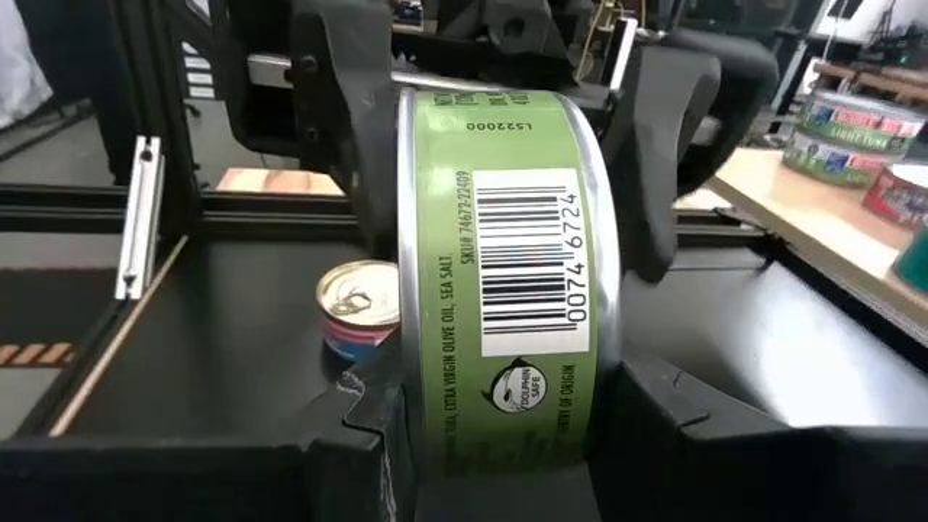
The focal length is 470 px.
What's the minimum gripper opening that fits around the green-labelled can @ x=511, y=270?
Around 3.4 cm.

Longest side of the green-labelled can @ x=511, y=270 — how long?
Around 6.8 cm.

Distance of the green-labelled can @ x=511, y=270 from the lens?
Around 7.1 cm.

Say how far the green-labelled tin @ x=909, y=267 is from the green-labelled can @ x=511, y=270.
Around 32.0 cm.

